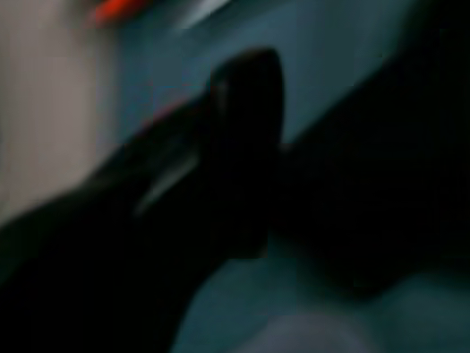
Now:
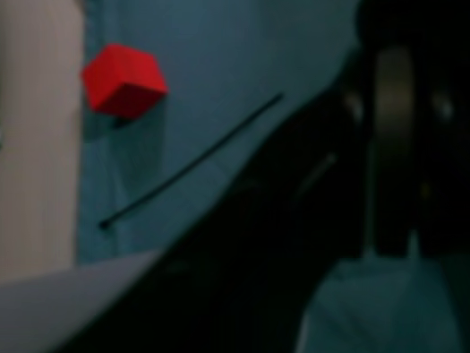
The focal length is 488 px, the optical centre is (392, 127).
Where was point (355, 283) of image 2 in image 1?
[448, 352]
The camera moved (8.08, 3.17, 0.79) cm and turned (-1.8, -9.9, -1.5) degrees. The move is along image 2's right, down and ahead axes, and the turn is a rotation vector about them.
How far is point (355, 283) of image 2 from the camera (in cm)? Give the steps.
In image 1: (448, 352)
Lens distortion: small
Without the rotation = (448, 352) rotated by (1.8, 9.9, 1.5) degrees = (529, 344)
Disparity in x = 529 − 355 = 174 px
Pixels from centre = 529 − 392 = 137 px
Depth = (focal length × move right − pixels from centre × move ahead) / disparity = (488 × 8.08 − 137 × 0.79) / 174 = (3943.04 − 108.23) / 174 = 3834.81 / 174 = 22.0 cm
